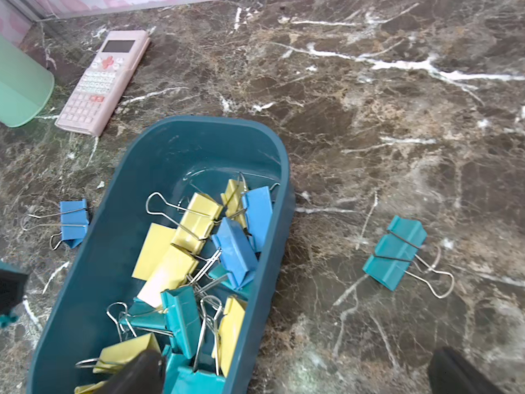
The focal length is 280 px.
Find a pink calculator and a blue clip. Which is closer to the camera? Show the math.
Pink calculator: at (86, 113), depth ≈ 37.7 cm
Blue clip: at (238, 258), depth ≈ 22.2 cm
Depths: 22.2 < 37.7
Closer: blue clip
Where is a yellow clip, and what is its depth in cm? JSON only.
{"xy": [161, 234], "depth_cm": 27.3}
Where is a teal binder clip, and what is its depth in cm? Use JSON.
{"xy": [183, 323], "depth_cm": 22.6}
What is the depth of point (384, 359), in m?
0.21
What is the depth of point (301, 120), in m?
0.30
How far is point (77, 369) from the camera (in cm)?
22.9
